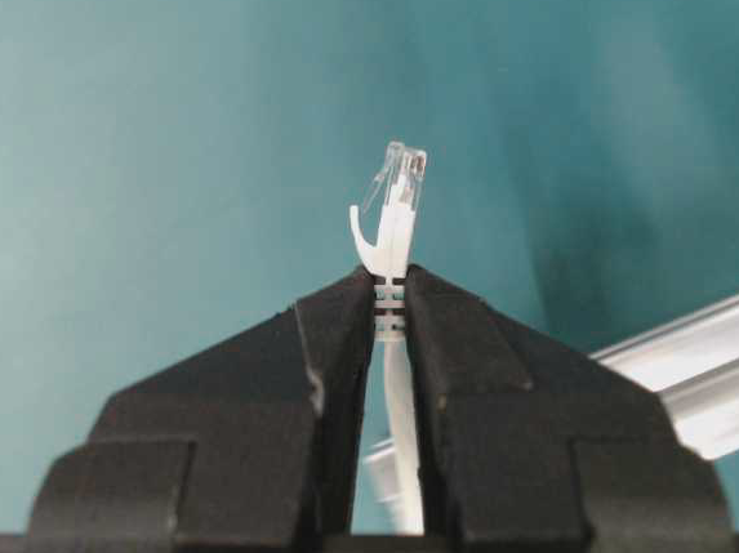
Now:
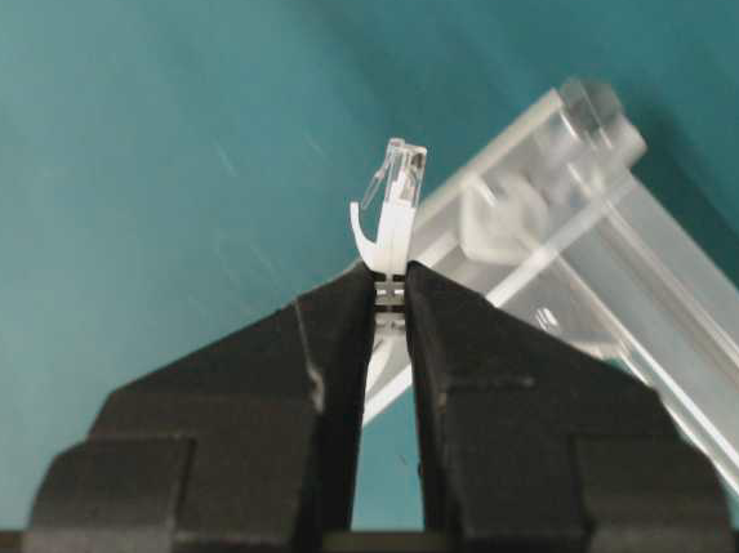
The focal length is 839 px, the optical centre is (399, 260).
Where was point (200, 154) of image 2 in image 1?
out of view
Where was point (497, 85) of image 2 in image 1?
out of view
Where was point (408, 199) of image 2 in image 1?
moved
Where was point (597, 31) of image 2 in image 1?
out of view
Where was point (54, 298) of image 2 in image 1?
out of view
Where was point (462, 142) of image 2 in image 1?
out of view
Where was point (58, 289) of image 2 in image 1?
out of view
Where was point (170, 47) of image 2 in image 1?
out of view
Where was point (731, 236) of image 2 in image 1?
out of view
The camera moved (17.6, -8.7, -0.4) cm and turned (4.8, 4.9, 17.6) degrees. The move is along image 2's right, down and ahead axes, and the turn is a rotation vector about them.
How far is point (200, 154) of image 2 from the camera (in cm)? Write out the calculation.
Same point in image 1: out of view, so can't triangulate
Depth ≈ 24.5 cm
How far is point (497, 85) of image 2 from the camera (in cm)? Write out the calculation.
Same point in image 1: out of view, so can't triangulate
Depth ≈ 24.7 cm
